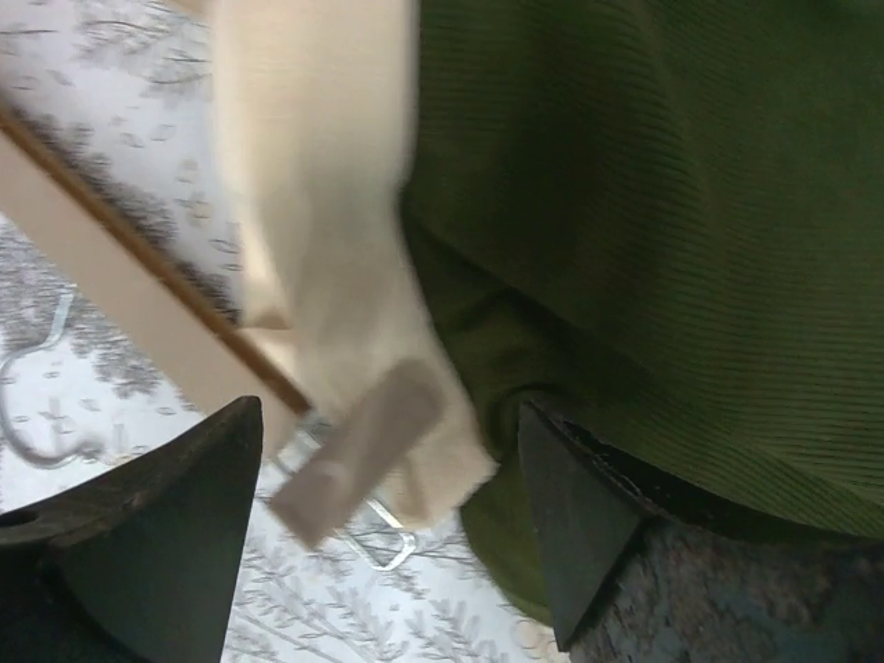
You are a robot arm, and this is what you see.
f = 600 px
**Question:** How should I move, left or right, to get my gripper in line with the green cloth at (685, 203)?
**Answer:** Right.

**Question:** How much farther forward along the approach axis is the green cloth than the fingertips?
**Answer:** Approx. 2.0 centimetres.

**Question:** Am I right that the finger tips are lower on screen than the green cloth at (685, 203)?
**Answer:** Yes.

